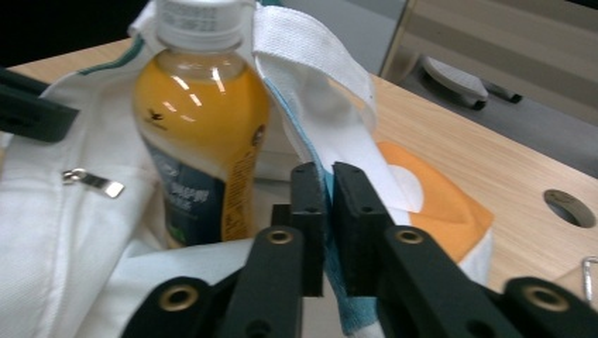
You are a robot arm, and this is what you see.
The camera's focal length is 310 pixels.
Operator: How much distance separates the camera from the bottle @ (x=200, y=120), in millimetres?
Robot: I'd estimate 122 millimetres.
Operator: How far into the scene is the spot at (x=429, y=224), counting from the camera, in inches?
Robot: It's about 7.7 inches away.
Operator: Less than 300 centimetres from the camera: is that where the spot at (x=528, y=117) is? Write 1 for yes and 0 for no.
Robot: 1
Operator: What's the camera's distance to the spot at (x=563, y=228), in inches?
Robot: Close to 11.5 inches.
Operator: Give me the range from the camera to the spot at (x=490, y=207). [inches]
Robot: Looks like 11.7 inches.
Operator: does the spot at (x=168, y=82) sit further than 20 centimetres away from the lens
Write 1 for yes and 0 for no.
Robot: 0
